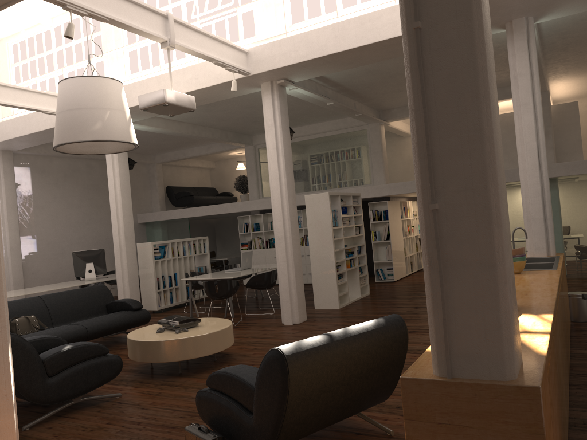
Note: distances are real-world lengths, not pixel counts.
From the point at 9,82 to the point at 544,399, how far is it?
16.8m

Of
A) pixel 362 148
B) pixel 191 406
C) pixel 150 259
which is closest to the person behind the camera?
pixel 191 406

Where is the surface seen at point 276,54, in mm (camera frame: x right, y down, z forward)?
(-328, -3099, 9526)

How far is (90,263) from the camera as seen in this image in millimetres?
14781

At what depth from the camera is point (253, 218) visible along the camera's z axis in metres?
18.0

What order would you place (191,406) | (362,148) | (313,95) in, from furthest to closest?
1. (362,148)
2. (313,95)
3. (191,406)

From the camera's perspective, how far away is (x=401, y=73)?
1185cm

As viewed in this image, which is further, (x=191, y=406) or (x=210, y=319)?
(x=210, y=319)

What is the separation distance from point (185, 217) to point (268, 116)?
926 centimetres

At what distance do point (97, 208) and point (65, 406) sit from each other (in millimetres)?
13283

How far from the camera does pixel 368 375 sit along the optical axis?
4.32m

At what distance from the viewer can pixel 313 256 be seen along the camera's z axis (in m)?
12.0

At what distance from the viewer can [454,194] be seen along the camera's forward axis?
2.60 m

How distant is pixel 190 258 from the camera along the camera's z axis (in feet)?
48.7

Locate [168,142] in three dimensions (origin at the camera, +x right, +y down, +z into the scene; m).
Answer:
(-4.44, -2.75, 18.12)

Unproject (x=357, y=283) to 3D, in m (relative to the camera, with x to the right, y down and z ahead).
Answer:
(1.64, 1.63, 12.97)

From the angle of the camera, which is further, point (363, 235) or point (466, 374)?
point (363, 235)

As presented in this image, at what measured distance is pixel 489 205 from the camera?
2.53 meters

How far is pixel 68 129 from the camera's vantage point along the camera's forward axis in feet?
26.6

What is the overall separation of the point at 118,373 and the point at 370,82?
898cm

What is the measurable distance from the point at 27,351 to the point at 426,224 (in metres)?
4.98

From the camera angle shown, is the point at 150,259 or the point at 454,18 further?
the point at 150,259

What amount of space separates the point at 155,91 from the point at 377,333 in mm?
5175
